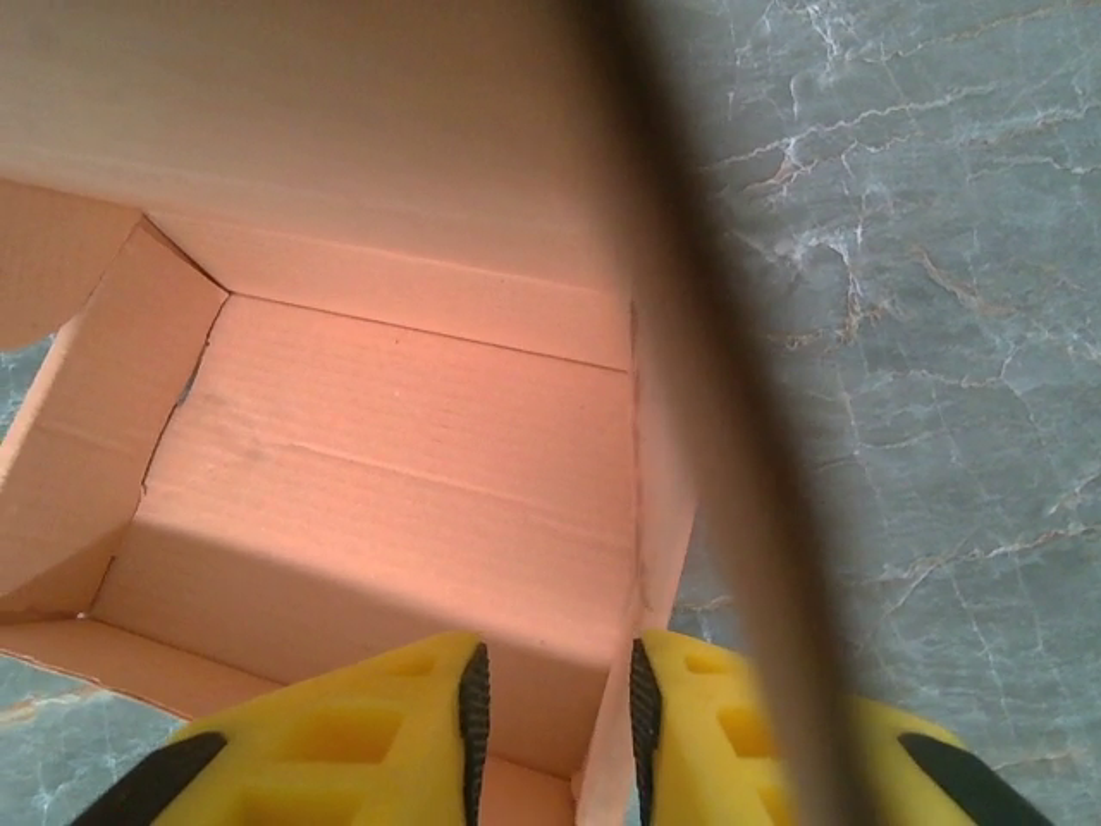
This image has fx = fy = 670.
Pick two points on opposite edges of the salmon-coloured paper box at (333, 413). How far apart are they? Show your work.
True span ≈ 16.0 cm
Edges: (19, 413), (661, 413)
Apparent span = 661 - 19 = 642 px
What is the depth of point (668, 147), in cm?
19.7
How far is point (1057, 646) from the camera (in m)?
0.162
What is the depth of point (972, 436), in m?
0.173
